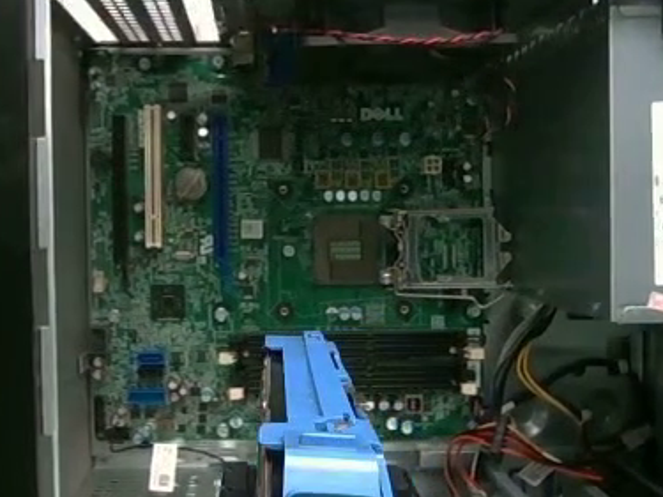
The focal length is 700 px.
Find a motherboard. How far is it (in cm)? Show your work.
Position in the image: (260, 207)
Endpoints: (91, 247), (496, 250)
Size in pixels = √((496 − 91)² + (250 − 247)²) = 405 px
Physical size ≈ 24.3 cm
Distance = focal length × physical size ÷ size in pixels = 700 × 24.3 ÷ 405 = 42.0 cm
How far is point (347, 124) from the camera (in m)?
0.430
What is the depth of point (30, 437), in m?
0.276
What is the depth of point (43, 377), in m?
0.281
